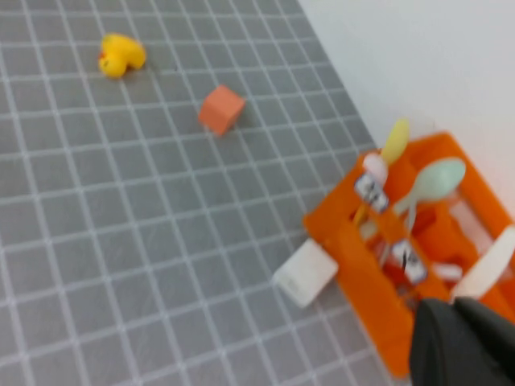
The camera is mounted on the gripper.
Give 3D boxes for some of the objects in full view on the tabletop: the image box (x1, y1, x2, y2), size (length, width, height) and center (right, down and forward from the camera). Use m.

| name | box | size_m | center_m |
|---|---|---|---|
| white box | [273, 239, 338, 308] | [0.055, 0.046, 0.026] | [0.050, 0.086, 0.515] |
| yellow rubber duck | [98, 34, 146, 78] | [0.053, 0.037, 0.031] | [-0.155, -0.155, 0.570] |
| orange cube | [199, 85, 245, 135] | [0.041, 0.040, 0.032] | [-0.043, -0.096, 0.581] |

